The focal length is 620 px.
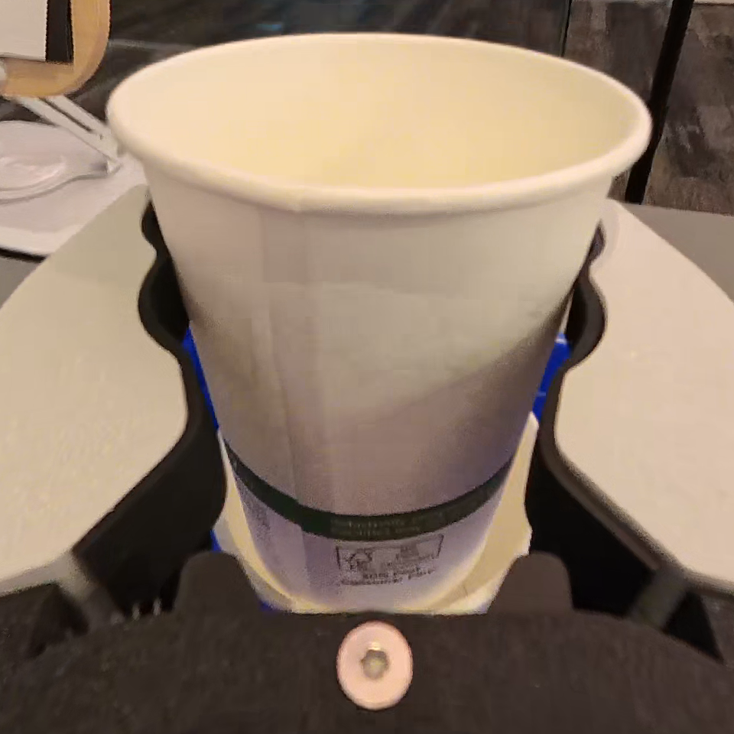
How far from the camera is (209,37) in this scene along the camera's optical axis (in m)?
2.947

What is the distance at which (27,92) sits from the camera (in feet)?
1.060

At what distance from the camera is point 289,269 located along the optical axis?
0.263ft

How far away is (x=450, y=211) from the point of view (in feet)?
0.231

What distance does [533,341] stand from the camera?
0.329 feet

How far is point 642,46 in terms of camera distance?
262.6 centimetres

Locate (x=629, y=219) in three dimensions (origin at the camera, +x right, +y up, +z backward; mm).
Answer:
(48, 28, -108)

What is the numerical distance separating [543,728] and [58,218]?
485 mm

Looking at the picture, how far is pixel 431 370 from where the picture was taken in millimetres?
94

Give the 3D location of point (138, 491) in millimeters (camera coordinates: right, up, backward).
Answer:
(-24, -11, -70)

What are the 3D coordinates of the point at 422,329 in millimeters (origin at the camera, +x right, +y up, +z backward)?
(8, 7, -87)

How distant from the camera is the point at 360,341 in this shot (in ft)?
0.289

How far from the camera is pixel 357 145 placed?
0.137 meters
